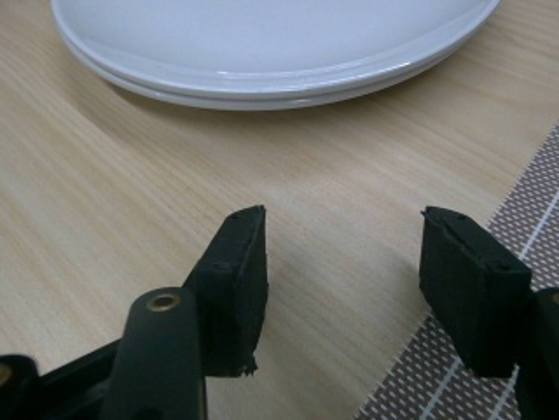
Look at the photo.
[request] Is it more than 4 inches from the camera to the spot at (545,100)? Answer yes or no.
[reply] Yes.
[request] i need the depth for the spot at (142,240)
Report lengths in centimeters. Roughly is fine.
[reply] Roughly 13 centimeters.
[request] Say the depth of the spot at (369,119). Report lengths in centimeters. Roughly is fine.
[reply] Roughly 14 centimeters.
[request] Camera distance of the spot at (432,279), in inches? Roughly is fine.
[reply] Roughly 3 inches.
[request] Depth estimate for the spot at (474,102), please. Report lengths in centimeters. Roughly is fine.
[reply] Roughly 14 centimeters.
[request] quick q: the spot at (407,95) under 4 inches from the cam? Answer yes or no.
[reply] No.
